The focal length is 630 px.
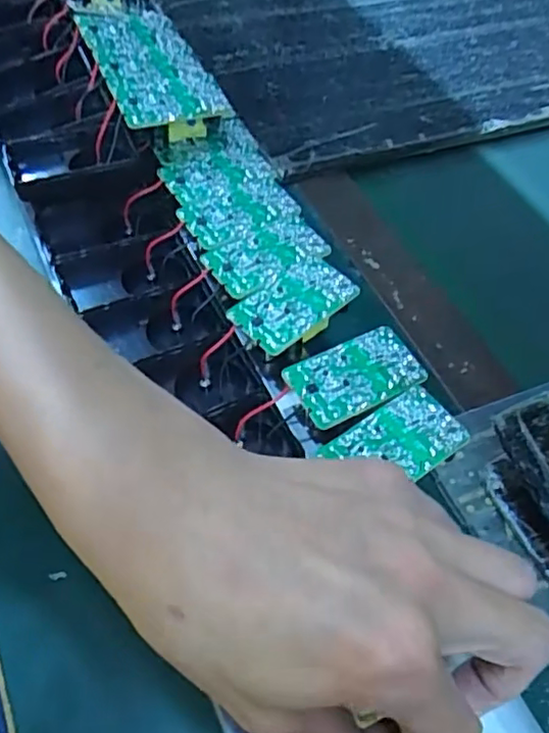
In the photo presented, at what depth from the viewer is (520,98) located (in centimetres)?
63.6

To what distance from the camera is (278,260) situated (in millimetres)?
348

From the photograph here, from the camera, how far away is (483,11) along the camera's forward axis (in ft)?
2.44

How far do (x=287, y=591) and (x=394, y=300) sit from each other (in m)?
0.32

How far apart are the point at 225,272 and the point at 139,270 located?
7.0cm

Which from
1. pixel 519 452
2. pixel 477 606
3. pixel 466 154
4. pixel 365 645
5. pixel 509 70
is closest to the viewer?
pixel 365 645

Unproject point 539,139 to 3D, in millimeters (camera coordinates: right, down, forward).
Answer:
(258, -219, 616)

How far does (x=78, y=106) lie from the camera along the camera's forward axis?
16.90 inches

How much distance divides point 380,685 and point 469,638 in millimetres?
41

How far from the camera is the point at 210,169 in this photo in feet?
1.29

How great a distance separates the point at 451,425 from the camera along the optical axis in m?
0.28

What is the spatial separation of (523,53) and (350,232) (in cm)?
36.3

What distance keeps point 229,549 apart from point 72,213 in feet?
0.92

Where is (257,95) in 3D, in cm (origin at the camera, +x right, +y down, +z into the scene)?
(-1.3, -24.6, 61.0)

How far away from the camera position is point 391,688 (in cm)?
15.6

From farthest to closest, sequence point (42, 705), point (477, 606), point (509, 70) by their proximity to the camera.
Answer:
point (509, 70)
point (42, 705)
point (477, 606)

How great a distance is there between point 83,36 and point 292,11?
34.3 cm

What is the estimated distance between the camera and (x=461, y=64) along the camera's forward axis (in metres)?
0.66

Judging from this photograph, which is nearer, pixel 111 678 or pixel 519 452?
pixel 111 678

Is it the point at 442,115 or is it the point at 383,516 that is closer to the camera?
the point at 383,516

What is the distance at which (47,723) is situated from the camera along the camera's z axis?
28.6 centimetres

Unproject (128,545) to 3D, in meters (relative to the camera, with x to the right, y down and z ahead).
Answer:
(-0.042, 0.052, 0.179)

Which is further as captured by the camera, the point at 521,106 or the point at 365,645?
the point at 521,106
